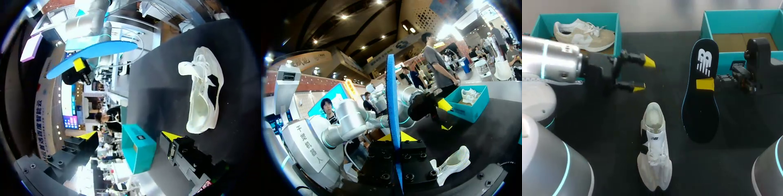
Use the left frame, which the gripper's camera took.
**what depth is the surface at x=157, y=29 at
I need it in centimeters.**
140.9 cm from the camera.

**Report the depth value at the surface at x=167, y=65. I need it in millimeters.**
Around 425 mm.

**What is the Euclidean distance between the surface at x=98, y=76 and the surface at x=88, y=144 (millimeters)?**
About 2874 mm, straight-line.

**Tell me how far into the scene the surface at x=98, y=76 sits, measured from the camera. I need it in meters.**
2.641 m.

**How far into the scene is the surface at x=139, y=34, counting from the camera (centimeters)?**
236.8 cm from the camera.

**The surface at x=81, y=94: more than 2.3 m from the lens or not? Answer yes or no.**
yes

